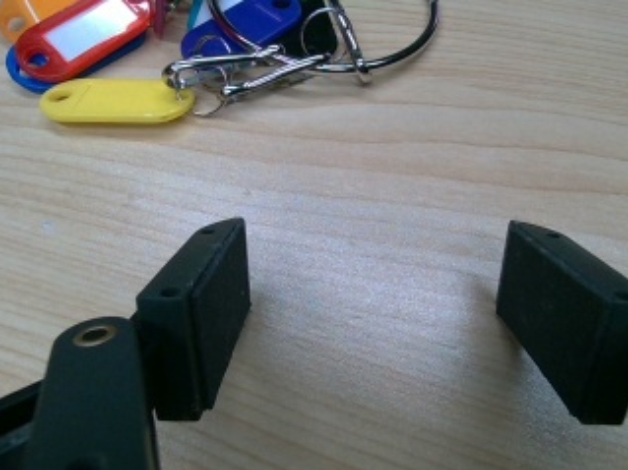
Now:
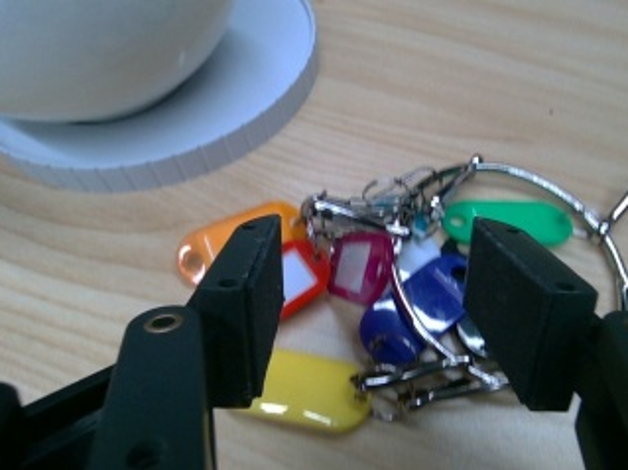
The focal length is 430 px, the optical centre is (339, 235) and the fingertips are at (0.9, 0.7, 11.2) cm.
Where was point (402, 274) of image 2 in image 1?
[224, 6]
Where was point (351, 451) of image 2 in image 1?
[177, 144]
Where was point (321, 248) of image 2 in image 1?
out of view
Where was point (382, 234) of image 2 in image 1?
out of view
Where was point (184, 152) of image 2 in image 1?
out of view
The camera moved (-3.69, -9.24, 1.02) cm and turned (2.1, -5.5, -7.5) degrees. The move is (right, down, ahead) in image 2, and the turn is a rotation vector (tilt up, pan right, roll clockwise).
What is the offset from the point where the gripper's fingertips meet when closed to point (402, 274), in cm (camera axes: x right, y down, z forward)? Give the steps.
Same point in image 1: (224, 6)
Lens distortion: small
Corrected for the turn = (224, 6) rotated by (-2.1, 5.5, 7.5) degrees = (297, 20)
Shift in y = 20 - 274 = -254 px
Pixels from centre = 20 - 235 = -215 px
Depth = (focal length * move down - pixels from centre * move ahead) / shift = (430 * (-9.24) - (-215) * 1.02) / (-254) = (-3973.2 - (-219.3)) / (-254) = -3753.9 / (-254) = 14.8 cm
Right of the camera = (x - centre x) * depth / focal length = (402 - 339) * 14.8 / 430 = 2.2 cm
Down from the camera = (y - centre y) * depth / focal length = (274 - 235) * 14.8 / 430 = 1.3 cm
Offset = (right, down, depth) - fingertips = (2.2, 1.3, 14.8) - (0.9, 0.7, 11.2) = (1.3, 0.6, 3.6) cm
Would the fingertips close on that exact spot? no
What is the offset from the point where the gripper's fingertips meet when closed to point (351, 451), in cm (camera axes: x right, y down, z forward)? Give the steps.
Same point in image 1: (177, 144)
Lens distortion: small
Corrected for the turn = (177, 144) rotated by (-2.1, 5.5, 7.5) degrees = (235, 146)
Shift in y = 146 - 451 = -305 px
Pixels from centre = 146 - 235 = -89 px
Depth = (focal length * move down - pixels from centre * move ahead) / shift = (430 * (-9.24) - (-89) * 1.02) / (-305) = (-3973.2 - (-90.78)) / (-305) = -3882.42 / (-305) = 12.7 cm
Right of the camera = (x - centre x) * depth / focal length = (351 - 339) * 12.7 / 430 = 0.4 cm
Down from the camera = (y - centre y) * depth / focal length = (451 - 235) * 12.7 / 430 = 6.4 cm
Offset = (right, down, depth) - fingertips = (0.4, 6.4, 12.7) - (0.9, 0.7, 11.2) = (-0.5, 5.7, 1.5) cm
Would the fingertips close on that exact spot? no
